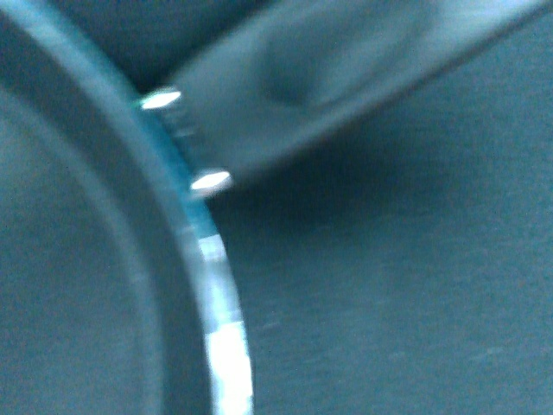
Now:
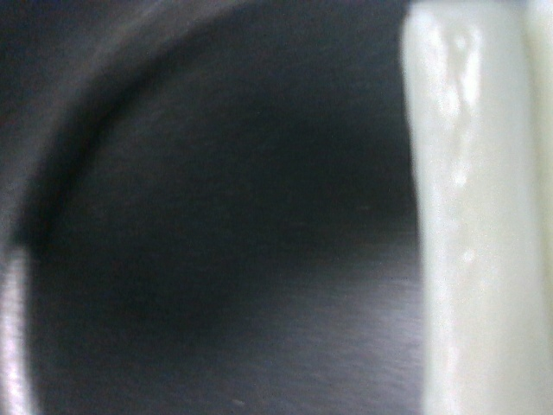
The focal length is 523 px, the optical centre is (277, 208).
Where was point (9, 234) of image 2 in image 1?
out of view
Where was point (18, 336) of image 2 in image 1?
out of view
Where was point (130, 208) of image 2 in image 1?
out of view
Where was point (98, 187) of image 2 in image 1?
out of view
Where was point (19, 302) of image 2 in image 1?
out of view
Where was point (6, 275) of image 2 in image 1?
out of view
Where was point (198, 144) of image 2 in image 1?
out of view
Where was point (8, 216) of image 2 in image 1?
out of view
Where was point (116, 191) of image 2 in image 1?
out of view
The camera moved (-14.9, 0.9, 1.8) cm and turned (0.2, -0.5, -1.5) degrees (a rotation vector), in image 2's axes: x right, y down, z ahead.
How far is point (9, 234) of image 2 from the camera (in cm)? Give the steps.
Same point in image 1: out of view, so can't triangulate
Estimated depth ≈ 13.6 cm
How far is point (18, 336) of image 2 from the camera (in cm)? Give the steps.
Same point in image 1: out of view, so can't triangulate
Estimated depth ≈ 13.8 cm
